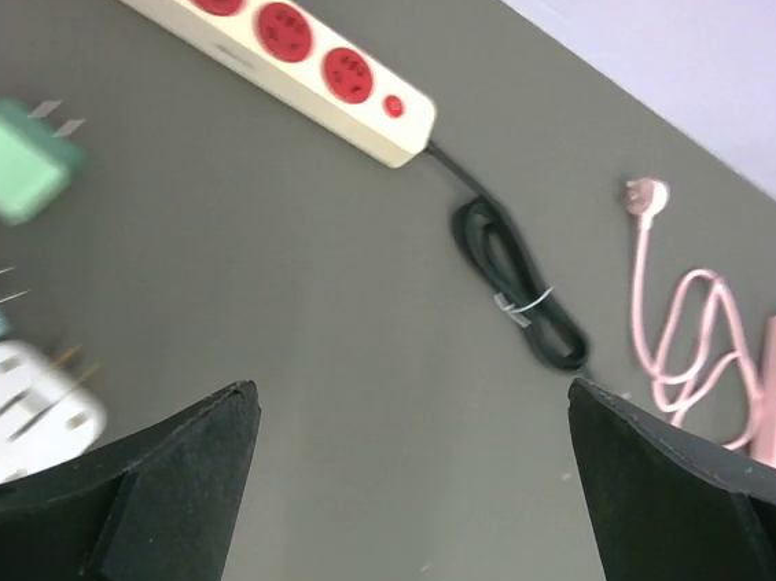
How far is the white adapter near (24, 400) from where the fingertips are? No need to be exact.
Around 21 cm
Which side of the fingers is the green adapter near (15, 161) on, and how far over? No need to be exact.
19 cm to the left
